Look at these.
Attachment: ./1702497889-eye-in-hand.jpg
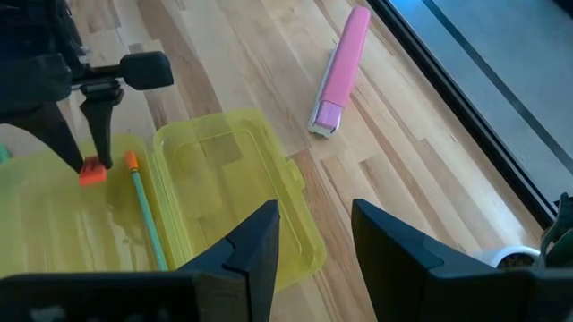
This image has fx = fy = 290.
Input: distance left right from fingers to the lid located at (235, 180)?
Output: Left by 0.081 m.
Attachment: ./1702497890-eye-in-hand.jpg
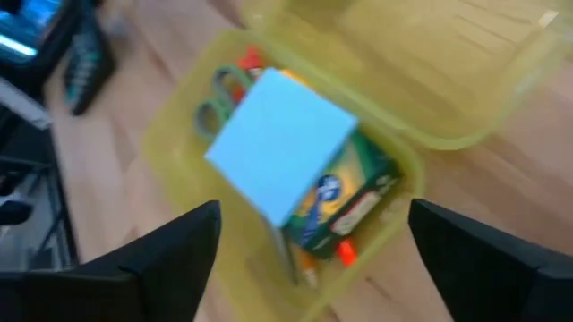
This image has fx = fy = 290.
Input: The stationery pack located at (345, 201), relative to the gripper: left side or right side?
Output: Right.
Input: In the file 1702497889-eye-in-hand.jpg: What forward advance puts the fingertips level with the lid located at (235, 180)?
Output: ~0.229 m.
